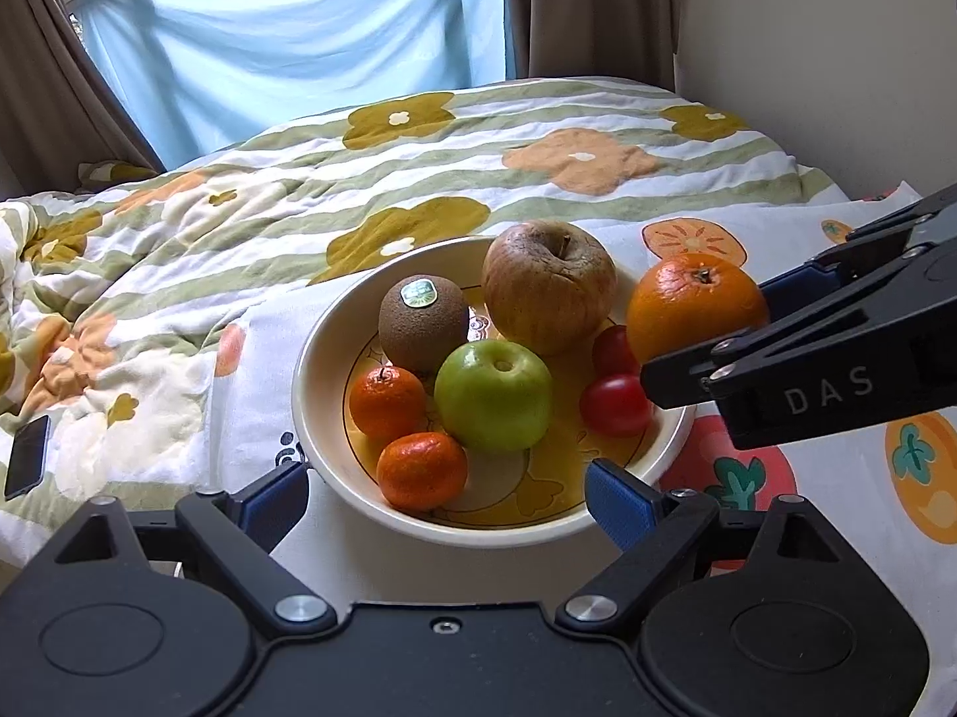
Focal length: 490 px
The large green apple at (493, 388) and the wrinkled brown apple at (548, 281) sit about 6.2 cm from each other.
Relative to the camera, the large green apple at (493, 388) sits at a depth of 20.0 cm.
The estimated width of the large green apple at (493, 388) is 5.0 cm.
The z-distance from the camera to the wrinkled brown apple at (548, 281) is 22.6 cm.
Taking depth into account, the cream ceramic bowl at (339, 346) and the big orange at (691, 299) are 18.8 cm apart.
